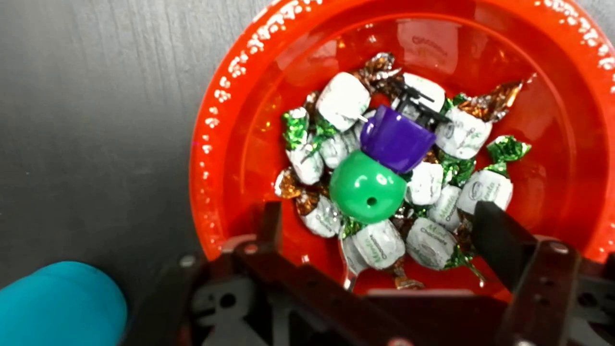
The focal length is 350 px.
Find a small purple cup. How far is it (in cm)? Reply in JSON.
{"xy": [399, 142], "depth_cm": 14.5}
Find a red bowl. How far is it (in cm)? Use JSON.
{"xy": [250, 159], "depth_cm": 15.4}
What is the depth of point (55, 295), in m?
0.177
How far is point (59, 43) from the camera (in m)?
0.178
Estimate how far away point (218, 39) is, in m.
0.174
